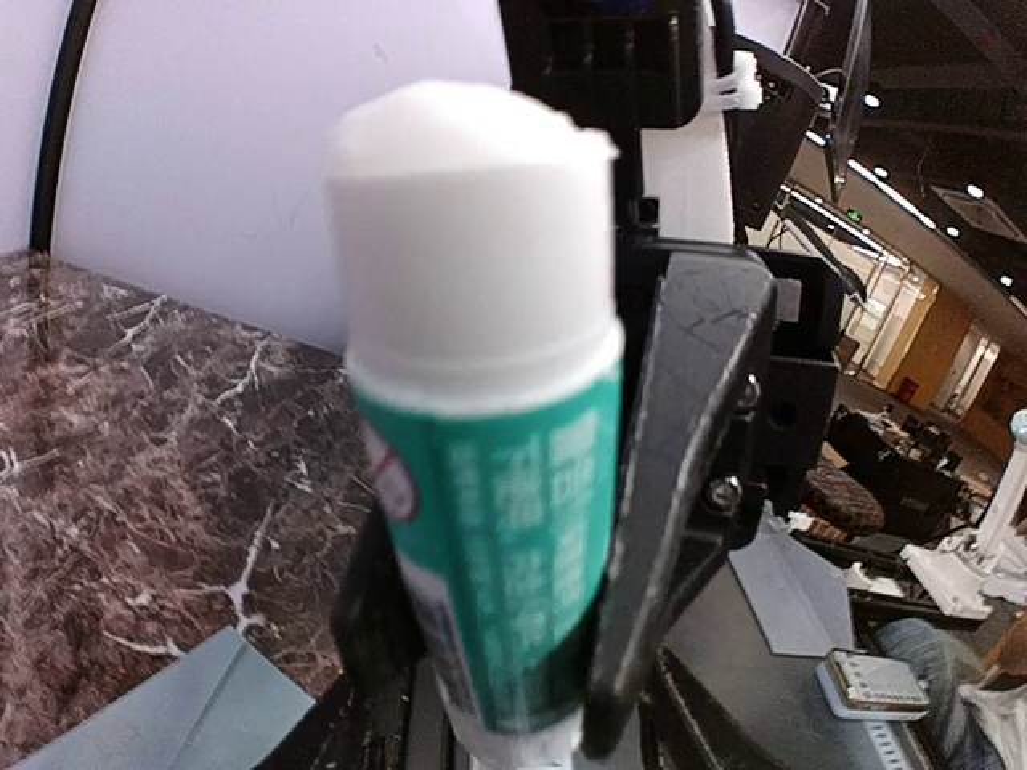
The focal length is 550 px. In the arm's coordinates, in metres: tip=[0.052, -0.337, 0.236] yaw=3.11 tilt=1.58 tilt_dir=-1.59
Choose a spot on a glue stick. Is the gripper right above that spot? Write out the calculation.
Glue stick: at (472, 196)
Where the gripper would land: (513, 679)
Error right in the picture ≈ -0.032 m
Error up in the picture ≈ -0.027 m, after correcting for the viewing angle (in raw pixels, the point is above the landing spot)
Picture right, in the arm's axes = (cos(yaw), sin(yaw)) = (cos(3.11), sin(3.11)) = (-1.000, 0.032)
Picture up, in the arm's axes = (-sin(yaw), cos(yaw)) = (-0.032, -1.000)
Move = error right · picture right + error up · picture up = -0.032 · (-1.000, 0.032) + (-0.027) · (-0.032, -1.000) = (0.033, 0.026) m
Target = tip + move = (0.052, -0.337) + (0.033, 0.026) = (0.085, -0.311) m
Distance to move = √(0.033² + 0.026²) = 0.042 m
Lined up (within 0.02 m)? 0.042 ≥ 0.02, so no
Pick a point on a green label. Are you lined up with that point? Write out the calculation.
Green label: at (498, 504)
Where the gripper would land: (513, 679)
Error right in the picture ≈ -0.022 m
Error up in the picture ≈ -0.027 m, after correcting for the viewing angle (in raw pixels, the point is above the landing spot)
Picture right, in the arm's axes = (cos(yaw), sin(yaw)) = (cos(3.11), sin(3.11)) = (-1.000, 0.032)
Picture up, in the arm's axes = (-sin(yaw), cos(yaw)) = (-0.032, -1.000)
Move = error right · picture right + error up · picture up = -0.022 · (-1.000, 0.032) + (-0.027) · (-0.032, -1.000) = (0.023, 0.026) m
Target = tip + move = (0.052, -0.337) + (0.023, 0.026) = (0.075, -0.311) m
Distance to move = √(0.023² + 0.026²) = 0.035 m
Lined up (within 0.02 m)? 0.035 ≥ 0.02, so no
